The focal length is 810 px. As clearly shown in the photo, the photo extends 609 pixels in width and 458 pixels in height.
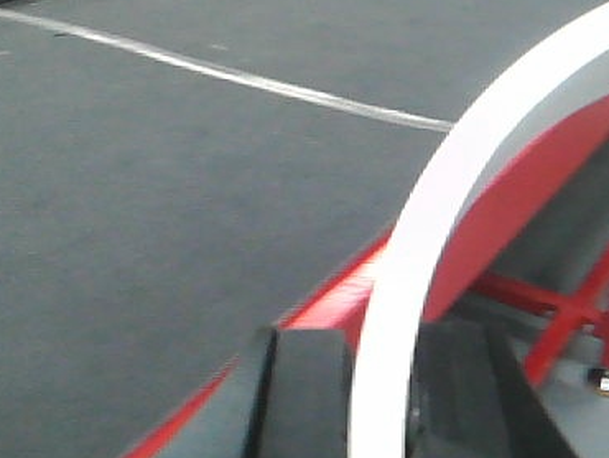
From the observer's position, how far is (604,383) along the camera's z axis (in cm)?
163.6

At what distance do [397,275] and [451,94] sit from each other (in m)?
0.816

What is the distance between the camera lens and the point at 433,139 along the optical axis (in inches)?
31.58

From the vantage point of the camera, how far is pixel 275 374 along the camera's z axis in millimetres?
106

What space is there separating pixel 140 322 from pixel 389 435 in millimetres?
484

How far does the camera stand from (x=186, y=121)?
84.7cm

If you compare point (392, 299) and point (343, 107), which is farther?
point (343, 107)

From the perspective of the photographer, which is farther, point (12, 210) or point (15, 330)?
point (12, 210)

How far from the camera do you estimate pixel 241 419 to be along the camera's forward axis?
0.096 m

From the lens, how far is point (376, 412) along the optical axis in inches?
3.92

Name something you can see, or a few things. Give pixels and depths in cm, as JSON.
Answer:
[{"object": "white PVC pipe", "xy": [548, 104], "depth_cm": 13.5}]

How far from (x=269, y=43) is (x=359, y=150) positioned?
0.323m

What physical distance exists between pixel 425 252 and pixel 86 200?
622 mm

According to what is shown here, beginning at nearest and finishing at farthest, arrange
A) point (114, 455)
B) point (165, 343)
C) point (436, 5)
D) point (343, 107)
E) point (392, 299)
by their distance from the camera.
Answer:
point (392, 299)
point (114, 455)
point (165, 343)
point (343, 107)
point (436, 5)

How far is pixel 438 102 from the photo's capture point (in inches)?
34.80

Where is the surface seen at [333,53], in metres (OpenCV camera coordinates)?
(0.036, -0.221, 1.013)

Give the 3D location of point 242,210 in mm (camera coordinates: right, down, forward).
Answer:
(-51, -16, 690)

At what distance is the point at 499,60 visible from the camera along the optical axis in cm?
98.4
